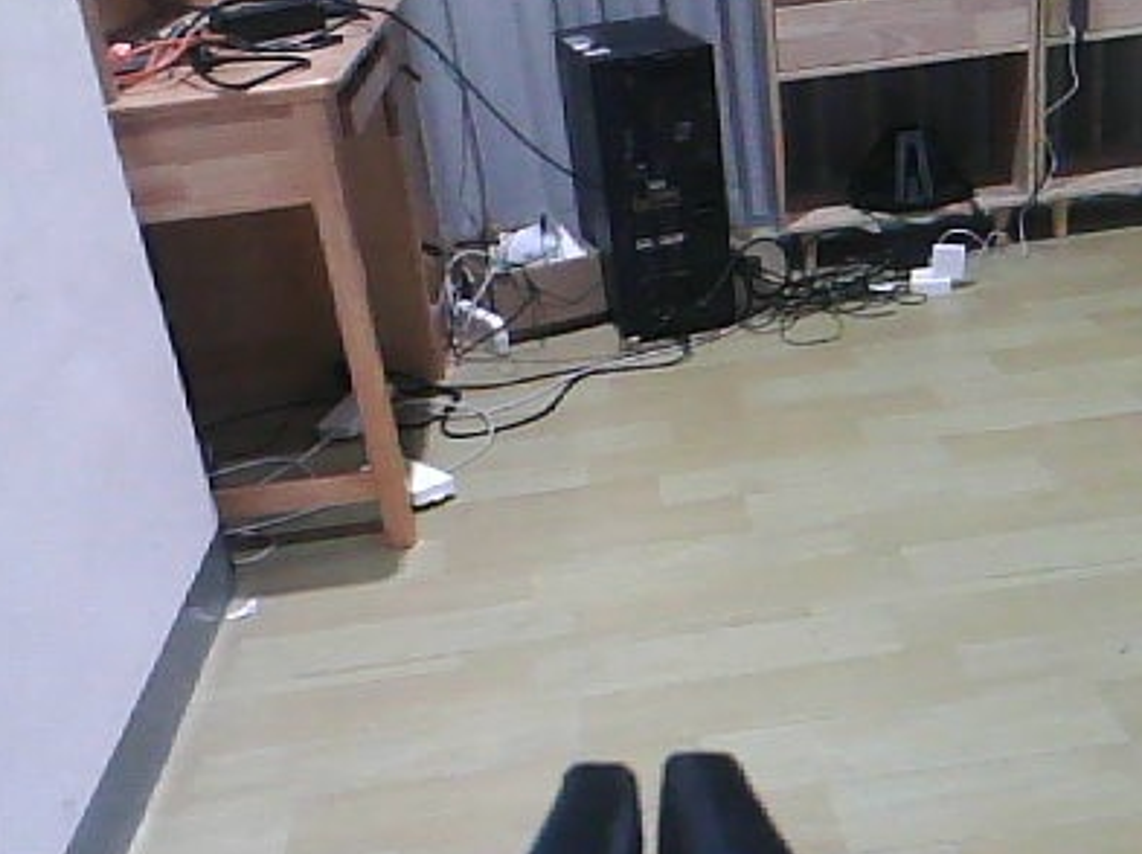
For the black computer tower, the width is 25 centimetres.
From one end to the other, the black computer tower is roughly 66 centimetres.
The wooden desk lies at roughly 200 centimetres from the camera.
